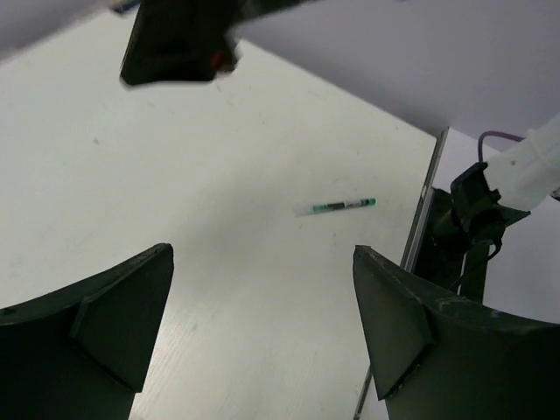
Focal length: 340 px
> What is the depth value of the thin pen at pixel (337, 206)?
About 53.3cm from the camera.
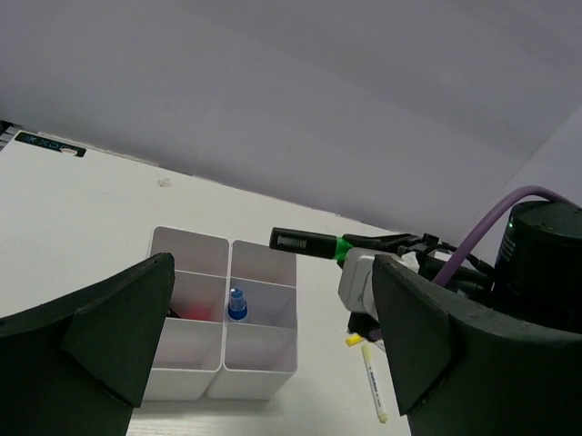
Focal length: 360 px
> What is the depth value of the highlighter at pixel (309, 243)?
About 39.2cm from the camera.
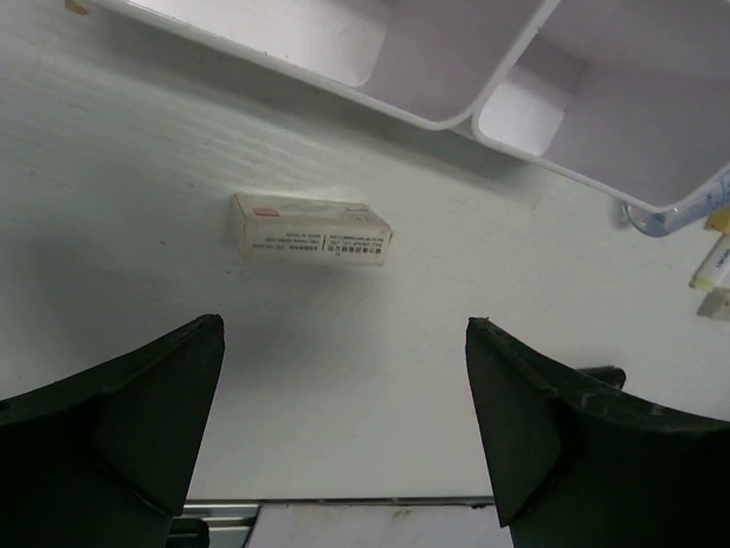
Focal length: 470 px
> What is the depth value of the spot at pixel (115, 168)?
About 15.9cm from the camera.
